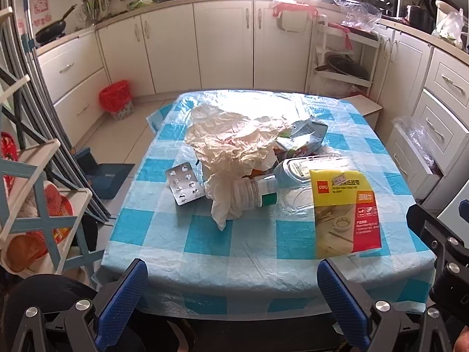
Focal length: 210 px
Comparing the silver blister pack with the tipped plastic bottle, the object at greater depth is the silver blister pack.
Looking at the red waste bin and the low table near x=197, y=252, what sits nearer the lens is the low table.
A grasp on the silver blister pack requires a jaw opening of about 1.7 inches.
